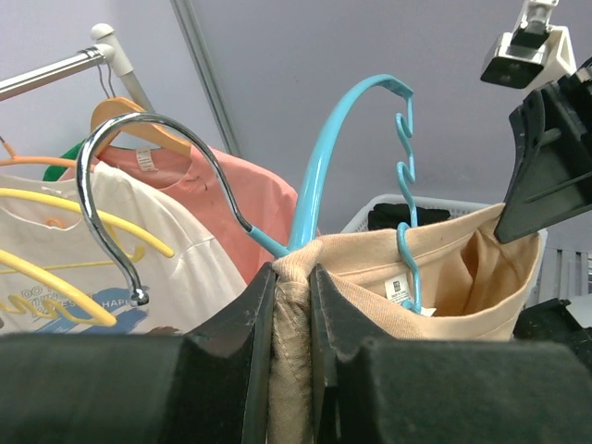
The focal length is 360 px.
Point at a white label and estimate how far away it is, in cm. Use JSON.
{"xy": [142, 153], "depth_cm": 52.6}
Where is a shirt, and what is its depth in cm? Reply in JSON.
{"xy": [191, 284], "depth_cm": 43.7}
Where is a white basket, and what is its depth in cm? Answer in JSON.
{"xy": [459, 208], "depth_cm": 74.1}
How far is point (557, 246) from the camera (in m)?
0.711
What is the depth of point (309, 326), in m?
0.114
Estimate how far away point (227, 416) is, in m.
0.055
